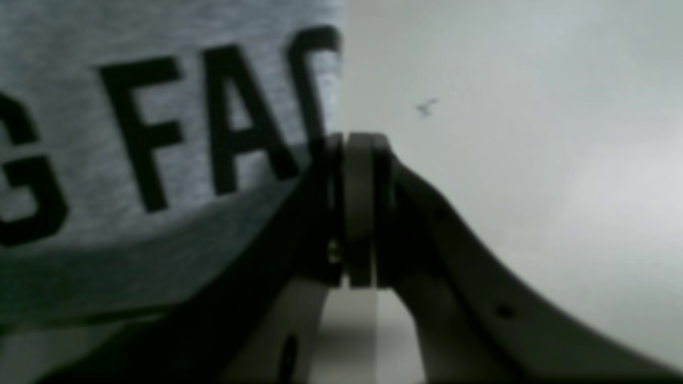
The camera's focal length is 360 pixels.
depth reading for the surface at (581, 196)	11.2 centimetres.
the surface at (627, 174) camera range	11.0 centimetres.
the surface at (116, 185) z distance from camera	11.3 centimetres.
